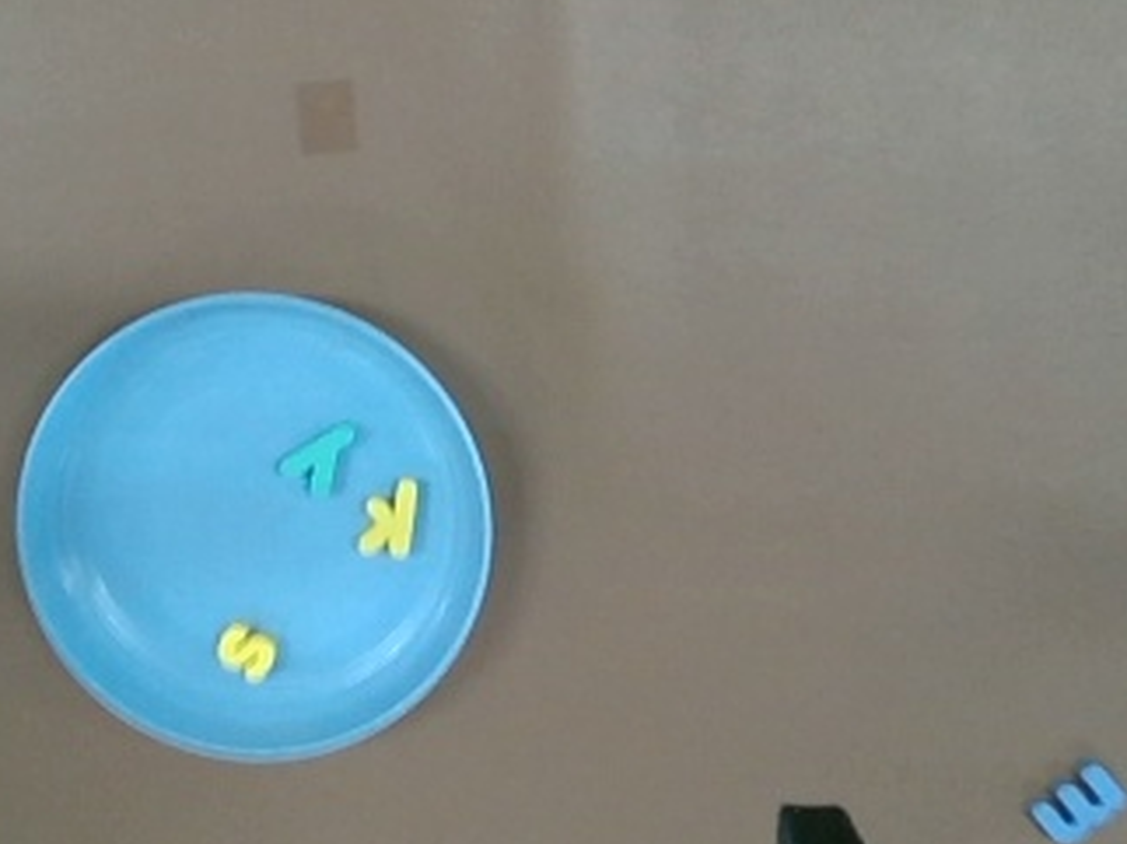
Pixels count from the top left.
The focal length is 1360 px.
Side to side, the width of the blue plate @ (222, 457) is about 198 mm.
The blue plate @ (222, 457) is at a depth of 579 mm.
